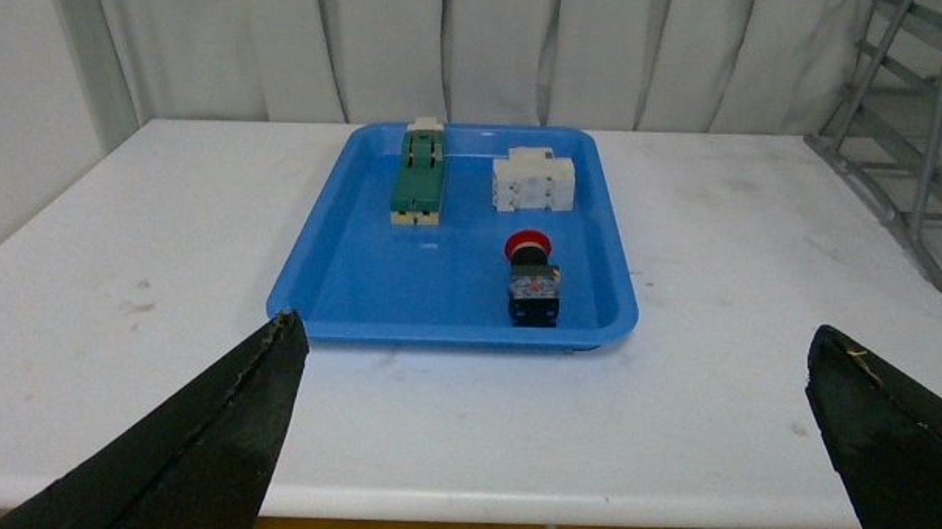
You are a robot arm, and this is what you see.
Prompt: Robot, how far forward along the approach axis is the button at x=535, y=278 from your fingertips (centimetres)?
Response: 28.8 cm

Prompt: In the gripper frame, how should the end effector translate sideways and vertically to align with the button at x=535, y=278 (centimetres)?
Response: 2.5 cm right and 21.8 cm down

